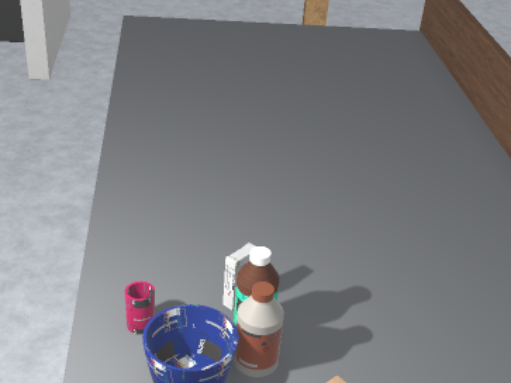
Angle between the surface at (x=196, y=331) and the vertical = 10°
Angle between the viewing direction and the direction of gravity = 57°
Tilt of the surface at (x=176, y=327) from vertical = 9°
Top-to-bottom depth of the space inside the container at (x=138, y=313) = 64 millimeters
